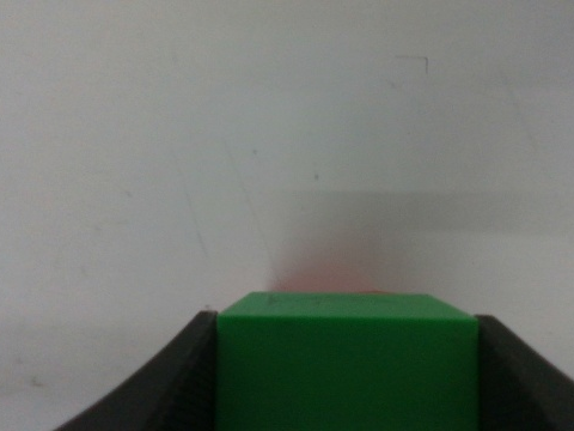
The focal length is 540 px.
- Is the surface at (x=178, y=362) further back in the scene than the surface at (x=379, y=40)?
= no
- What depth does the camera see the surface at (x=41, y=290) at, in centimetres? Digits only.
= 23.9
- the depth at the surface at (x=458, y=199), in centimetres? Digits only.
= 24.4
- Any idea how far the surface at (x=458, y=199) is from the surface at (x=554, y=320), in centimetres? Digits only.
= 6.7
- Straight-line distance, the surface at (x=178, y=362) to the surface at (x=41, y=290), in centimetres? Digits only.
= 16.9
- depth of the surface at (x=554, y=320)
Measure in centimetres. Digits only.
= 23.5
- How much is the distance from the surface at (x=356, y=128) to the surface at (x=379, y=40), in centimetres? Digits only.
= 4.6
